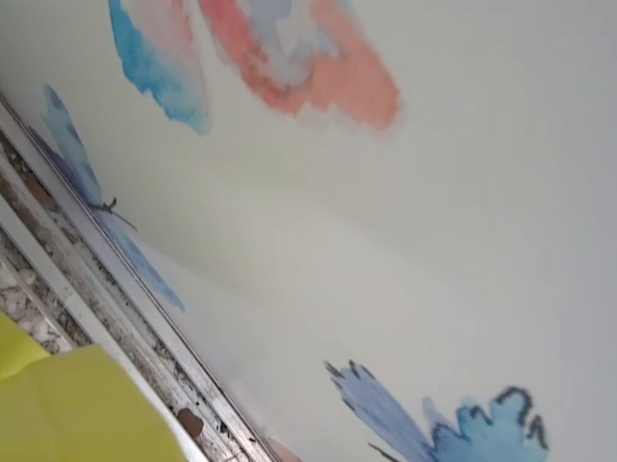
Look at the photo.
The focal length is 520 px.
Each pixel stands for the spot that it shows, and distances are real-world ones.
<question>need distance pixel (x=501, y=294) to pixel (x=577, y=29)</question>
<answer>I'd say 0.059 meters.</answer>
<question>Distance of pixel (x=133, y=315) from the lens?</question>
<answer>About 0.330 meters.</answer>
<question>Range to pixel (x=224, y=408)?</question>
<answer>Approximately 0.351 meters.</answer>
